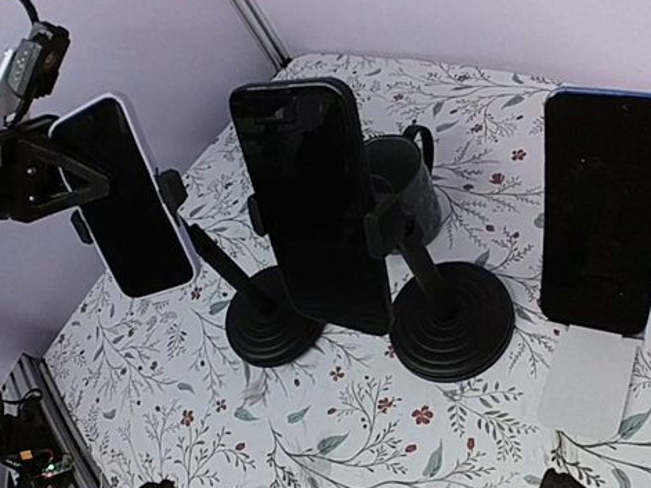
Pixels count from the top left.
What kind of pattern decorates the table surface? The table surface is decorated with a floral pattern of branches, leaves and small flowers.
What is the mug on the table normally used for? It is normally used for holding and drinking beverages.
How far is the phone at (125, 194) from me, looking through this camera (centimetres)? 31.2cm
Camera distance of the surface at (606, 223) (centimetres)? 22.4cm
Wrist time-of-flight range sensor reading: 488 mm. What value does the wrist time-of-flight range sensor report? 488 mm
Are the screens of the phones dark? Yes, the screens of the phones are dark.
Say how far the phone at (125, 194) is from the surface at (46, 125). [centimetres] 9.2cm
